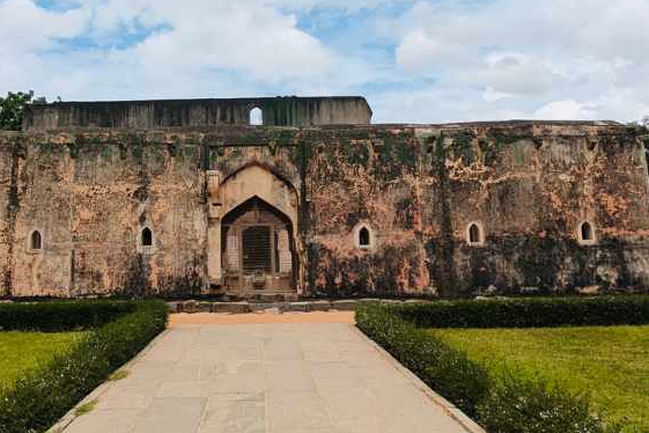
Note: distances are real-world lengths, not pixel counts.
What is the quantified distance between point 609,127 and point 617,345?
9.23m

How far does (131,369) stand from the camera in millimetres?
10433

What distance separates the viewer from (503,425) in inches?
280

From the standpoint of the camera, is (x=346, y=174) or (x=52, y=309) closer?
(x=52, y=309)

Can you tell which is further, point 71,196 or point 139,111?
point 139,111

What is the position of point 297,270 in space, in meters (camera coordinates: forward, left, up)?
(19.72, 0.91, -1.54)

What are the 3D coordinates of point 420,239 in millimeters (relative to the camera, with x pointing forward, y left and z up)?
(19894, -2759, -574)

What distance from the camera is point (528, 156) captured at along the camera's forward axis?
20.4 metres

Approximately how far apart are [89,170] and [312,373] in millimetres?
12044

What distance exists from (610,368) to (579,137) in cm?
1073

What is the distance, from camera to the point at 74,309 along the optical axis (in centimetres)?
1563

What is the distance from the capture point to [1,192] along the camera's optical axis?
19.1 m

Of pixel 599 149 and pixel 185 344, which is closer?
pixel 185 344

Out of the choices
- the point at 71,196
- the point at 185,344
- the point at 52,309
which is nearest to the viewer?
the point at 185,344

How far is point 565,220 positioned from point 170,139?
1229 cm

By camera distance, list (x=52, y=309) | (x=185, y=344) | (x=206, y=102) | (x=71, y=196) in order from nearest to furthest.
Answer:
(x=185, y=344) < (x=52, y=309) < (x=71, y=196) < (x=206, y=102)

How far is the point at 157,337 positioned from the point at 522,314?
8.60 meters

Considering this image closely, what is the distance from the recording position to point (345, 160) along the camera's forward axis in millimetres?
19874

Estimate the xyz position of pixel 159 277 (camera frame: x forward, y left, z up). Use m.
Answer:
(19.18, 5.05, -1.77)

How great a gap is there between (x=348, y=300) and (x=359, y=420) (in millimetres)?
11308

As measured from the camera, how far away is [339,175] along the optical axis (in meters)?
19.8

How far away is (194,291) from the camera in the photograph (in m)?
19.2

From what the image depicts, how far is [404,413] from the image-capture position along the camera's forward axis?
26.7 feet
